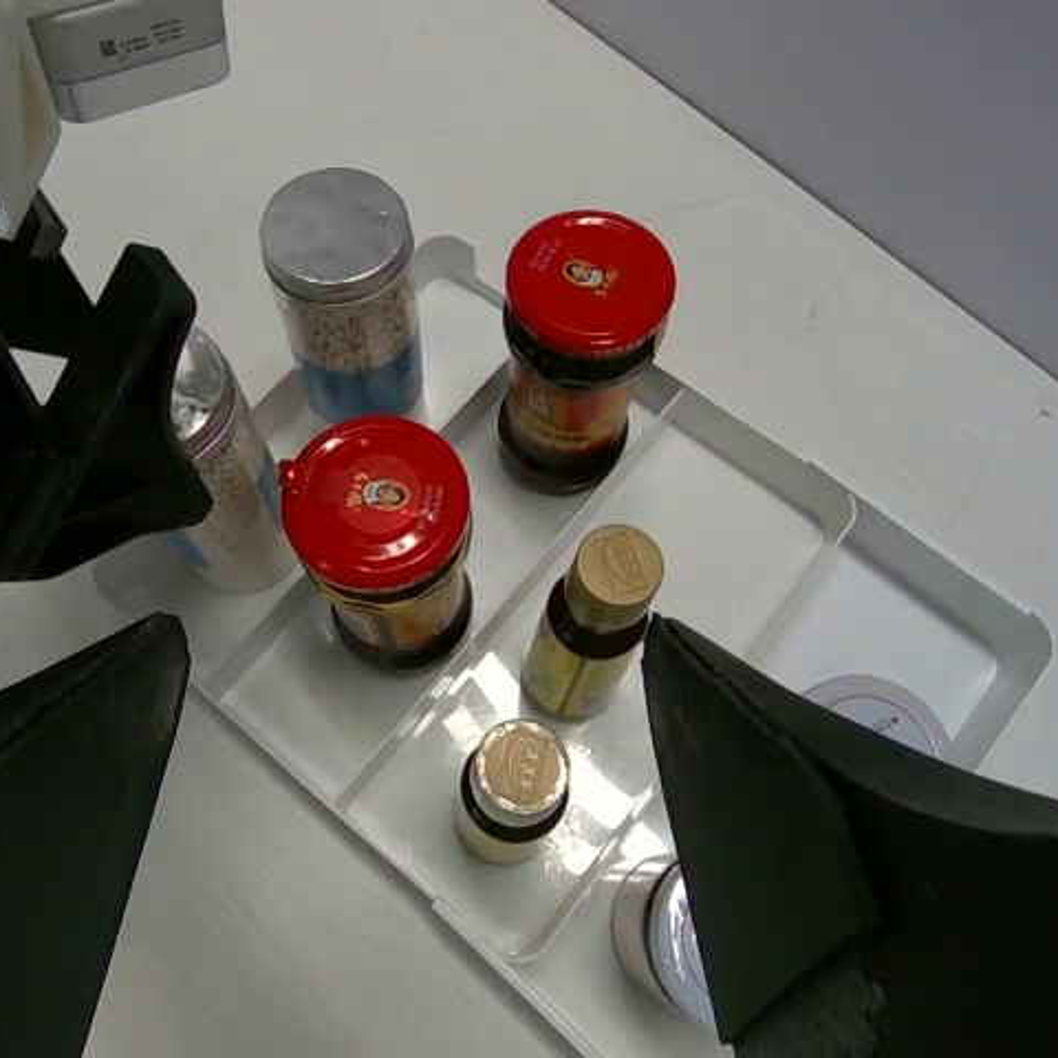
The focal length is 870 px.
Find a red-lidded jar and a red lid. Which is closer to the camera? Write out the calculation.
Red-lidded jar: pixel (589, 287), depth ~ 33.2 cm
Red lid: pixel (378, 486), depth ~ 29.9 cm
Compare the depths: 29.9 < 33.2
Closer: red lid
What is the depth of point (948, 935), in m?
0.061
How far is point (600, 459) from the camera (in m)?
0.420
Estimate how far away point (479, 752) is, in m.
0.250
